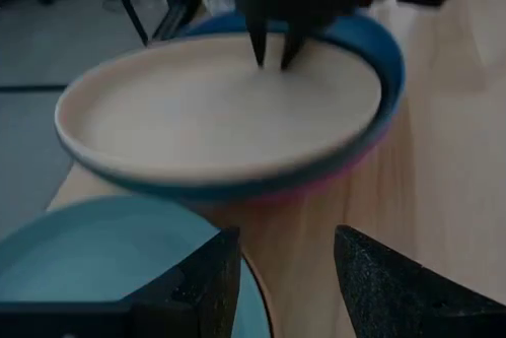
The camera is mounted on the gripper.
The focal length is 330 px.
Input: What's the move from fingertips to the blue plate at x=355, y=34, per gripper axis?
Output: 5.7 centimeters to the right; 7.8 centimeters up; 16.9 centimeters forward
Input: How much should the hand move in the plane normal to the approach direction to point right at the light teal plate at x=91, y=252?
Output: 11.0 centimeters to the left; 4.5 centimeters down
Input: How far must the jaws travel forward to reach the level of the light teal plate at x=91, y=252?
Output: Roughly 6.7 centimeters
